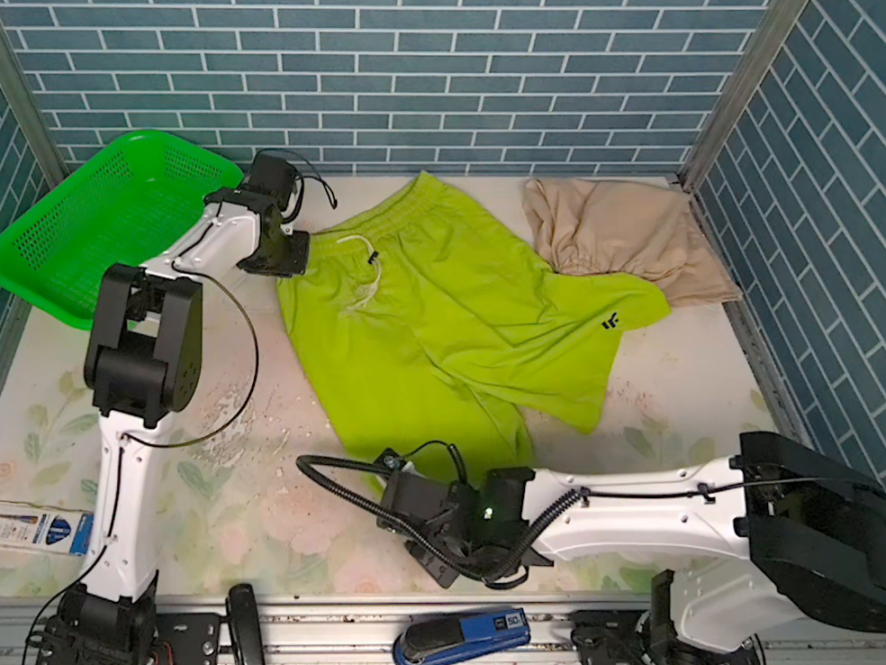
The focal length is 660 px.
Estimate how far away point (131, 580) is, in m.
0.65
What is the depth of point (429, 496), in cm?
64.1
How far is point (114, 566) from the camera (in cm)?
64.2
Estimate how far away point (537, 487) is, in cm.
58.3
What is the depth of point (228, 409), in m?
0.95
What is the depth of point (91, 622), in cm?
65.1
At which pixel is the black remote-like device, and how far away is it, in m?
(240, 608), 0.746 m
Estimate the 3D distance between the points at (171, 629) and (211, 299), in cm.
46.8
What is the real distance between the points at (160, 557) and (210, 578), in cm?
7.1
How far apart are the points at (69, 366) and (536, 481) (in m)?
0.72
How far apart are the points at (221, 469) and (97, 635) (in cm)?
25.7
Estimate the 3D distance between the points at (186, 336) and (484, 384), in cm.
50.8
